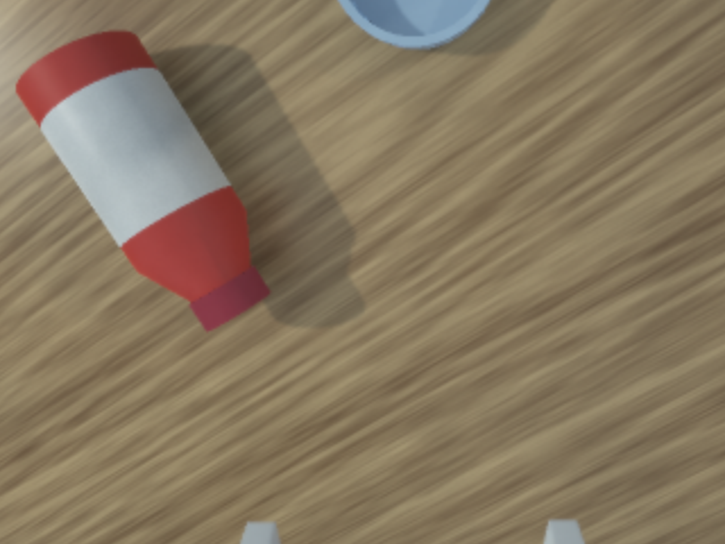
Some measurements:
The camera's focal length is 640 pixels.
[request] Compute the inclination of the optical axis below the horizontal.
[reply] 74°
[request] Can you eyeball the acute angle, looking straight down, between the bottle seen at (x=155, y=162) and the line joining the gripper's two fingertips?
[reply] 60°
